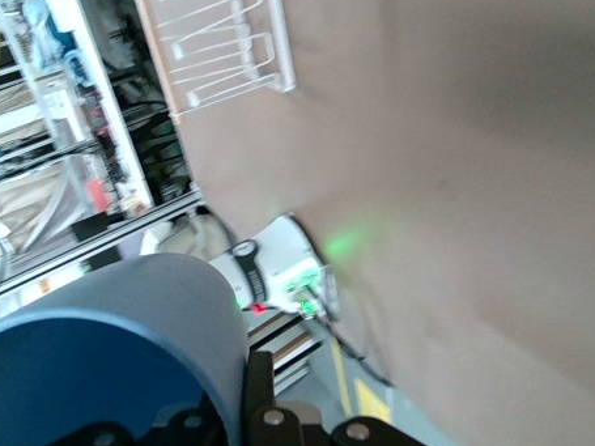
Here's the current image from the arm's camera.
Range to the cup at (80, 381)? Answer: 184 millimeters
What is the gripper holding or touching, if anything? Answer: a blue cup
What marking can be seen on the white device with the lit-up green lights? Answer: It has a dark band with small pale lettering on it.
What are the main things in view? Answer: blue cup, black gripper fingers, white wire rack, white device with green lights, cables, metal rail, cluttered shelves
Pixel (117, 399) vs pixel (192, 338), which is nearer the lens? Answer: pixel (192, 338)
